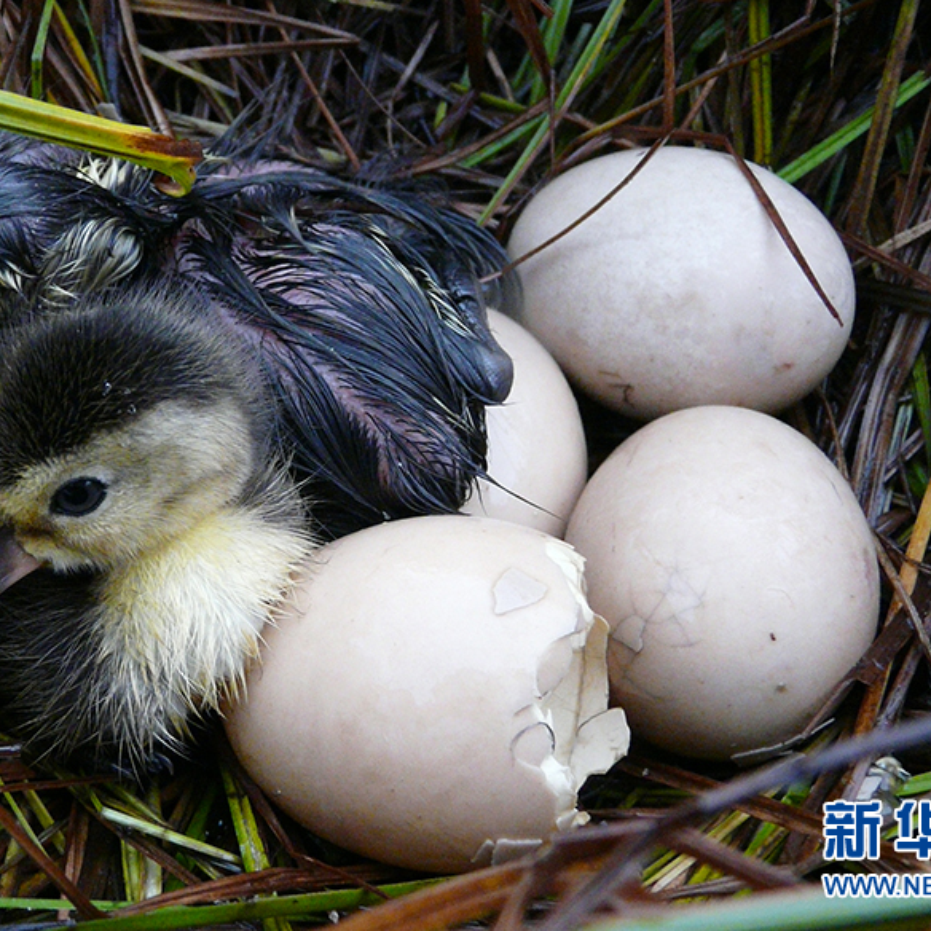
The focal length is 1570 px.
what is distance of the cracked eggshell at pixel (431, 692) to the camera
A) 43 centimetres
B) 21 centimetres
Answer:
B
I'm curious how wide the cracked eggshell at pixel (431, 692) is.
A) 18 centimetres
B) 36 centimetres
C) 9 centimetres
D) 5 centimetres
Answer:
D
